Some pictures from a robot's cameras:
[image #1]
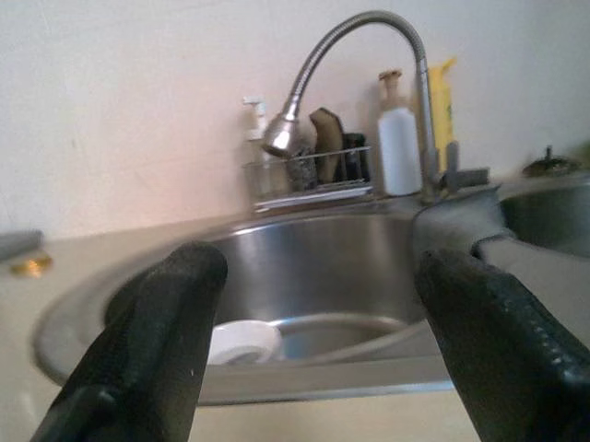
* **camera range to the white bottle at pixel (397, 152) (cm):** 58.0
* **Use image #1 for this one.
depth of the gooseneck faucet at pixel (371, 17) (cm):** 46.0
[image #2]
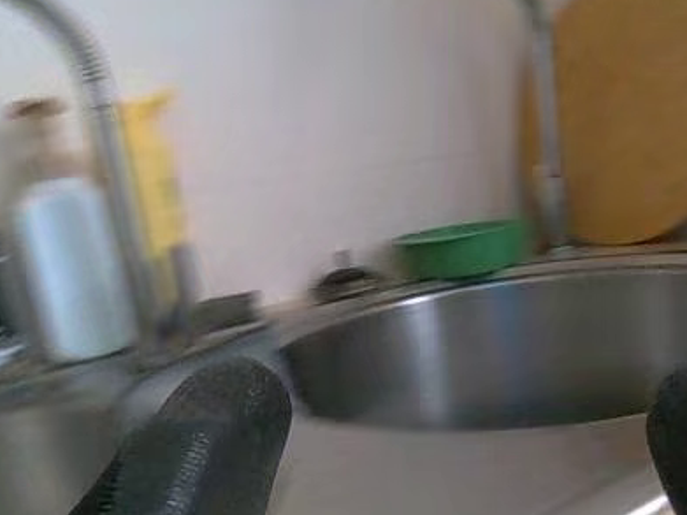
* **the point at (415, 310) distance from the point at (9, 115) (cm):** 35.8
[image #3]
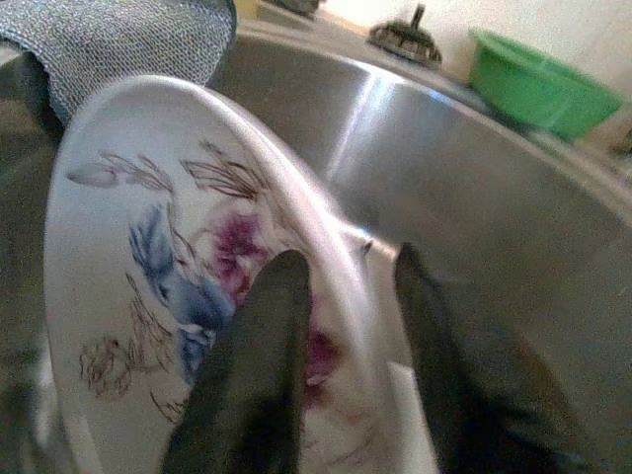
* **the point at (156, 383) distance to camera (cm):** 18.0
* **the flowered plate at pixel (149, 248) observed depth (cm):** 17.3
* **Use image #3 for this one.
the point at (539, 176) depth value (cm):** 31.9
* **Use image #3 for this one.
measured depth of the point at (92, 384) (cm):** 19.6
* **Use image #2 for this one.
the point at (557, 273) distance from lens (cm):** 66.7
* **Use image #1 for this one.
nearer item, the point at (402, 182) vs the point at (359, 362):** point at (359, 362)
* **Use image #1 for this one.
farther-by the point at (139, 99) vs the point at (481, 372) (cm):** 58.2
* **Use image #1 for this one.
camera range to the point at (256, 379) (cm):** 18.7
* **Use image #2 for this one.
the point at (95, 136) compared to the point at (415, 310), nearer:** point at (95, 136)
